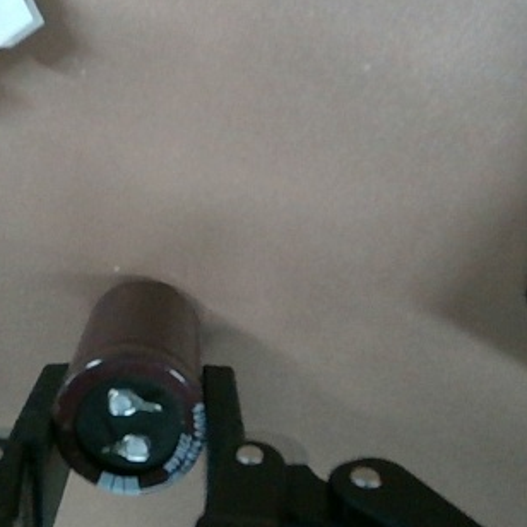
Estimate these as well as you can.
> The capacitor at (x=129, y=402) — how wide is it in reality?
2.7 centimeters, roughly.
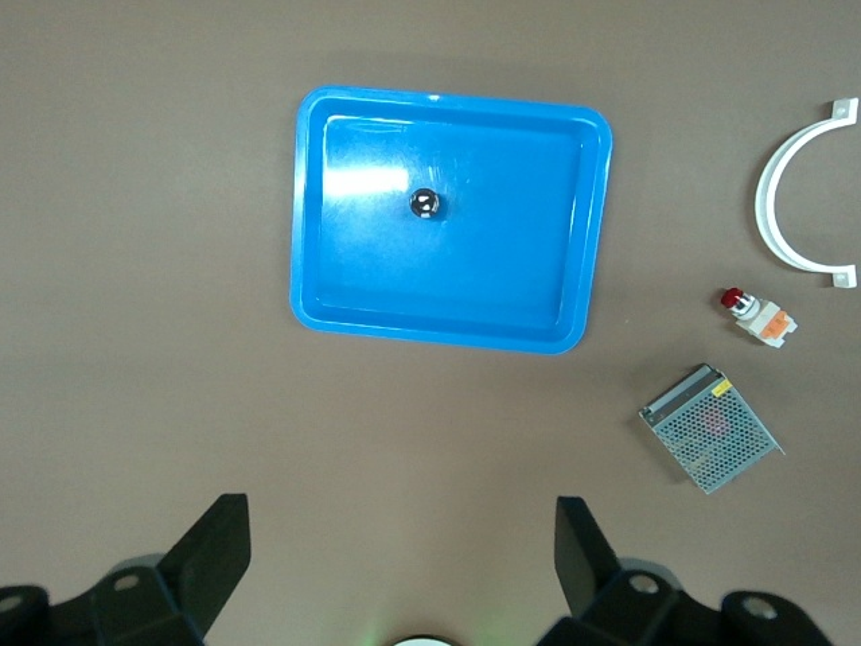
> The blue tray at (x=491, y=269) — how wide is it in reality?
33.1 centimeters, roughly.
